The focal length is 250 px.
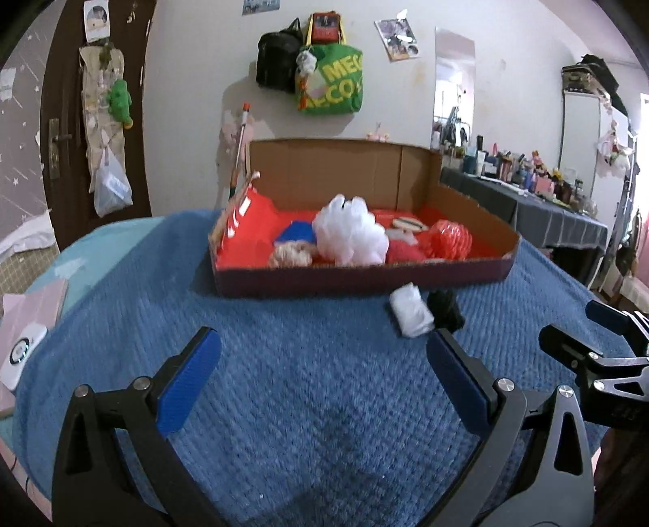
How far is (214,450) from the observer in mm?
105

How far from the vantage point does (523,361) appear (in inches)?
6.34

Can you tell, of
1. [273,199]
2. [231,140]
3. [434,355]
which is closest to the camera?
[434,355]

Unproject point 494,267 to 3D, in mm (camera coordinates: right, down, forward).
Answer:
(210, 10, 253)

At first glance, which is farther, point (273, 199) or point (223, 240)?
point (273, 199)

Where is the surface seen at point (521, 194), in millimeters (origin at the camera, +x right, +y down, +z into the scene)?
(961, -308, 892)

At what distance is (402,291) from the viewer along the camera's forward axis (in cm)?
22.8

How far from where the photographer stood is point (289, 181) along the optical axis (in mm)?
438

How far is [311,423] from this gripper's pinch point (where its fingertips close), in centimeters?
6.9

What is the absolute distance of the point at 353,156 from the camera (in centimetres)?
42.9

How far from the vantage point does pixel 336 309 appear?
23.3cm

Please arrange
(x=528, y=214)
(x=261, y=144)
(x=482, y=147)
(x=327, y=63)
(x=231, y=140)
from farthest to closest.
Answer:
1. (x=482, y=147)
2. (x=231, y=140)
3. (x=327, y=63)
4. (x=528, y=214)
5. (x=261, y=144)

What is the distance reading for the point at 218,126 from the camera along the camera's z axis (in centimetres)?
116.3

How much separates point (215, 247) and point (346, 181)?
30.7 centimetres

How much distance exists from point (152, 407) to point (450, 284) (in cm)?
29.0

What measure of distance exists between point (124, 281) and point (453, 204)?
51.7 centimetres

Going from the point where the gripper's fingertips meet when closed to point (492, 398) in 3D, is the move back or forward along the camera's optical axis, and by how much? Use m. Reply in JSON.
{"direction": "back", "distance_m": 0.075}

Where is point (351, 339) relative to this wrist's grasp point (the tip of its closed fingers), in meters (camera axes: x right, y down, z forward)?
(0.025, 0.033, 0.071)

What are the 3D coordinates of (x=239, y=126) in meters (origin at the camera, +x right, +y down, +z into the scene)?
(-0.426, -0.679, 1.109)

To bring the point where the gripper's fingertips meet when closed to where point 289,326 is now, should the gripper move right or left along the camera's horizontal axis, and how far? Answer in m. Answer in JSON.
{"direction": "left", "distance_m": 0.028}

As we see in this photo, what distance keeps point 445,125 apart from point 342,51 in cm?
74.1

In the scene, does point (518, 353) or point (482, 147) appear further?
point (482, 147)

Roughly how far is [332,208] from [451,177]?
4.157 feet

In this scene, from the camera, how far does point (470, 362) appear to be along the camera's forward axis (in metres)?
0.074

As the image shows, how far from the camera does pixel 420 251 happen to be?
28.3 centimetres

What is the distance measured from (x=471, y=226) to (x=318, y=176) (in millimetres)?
279
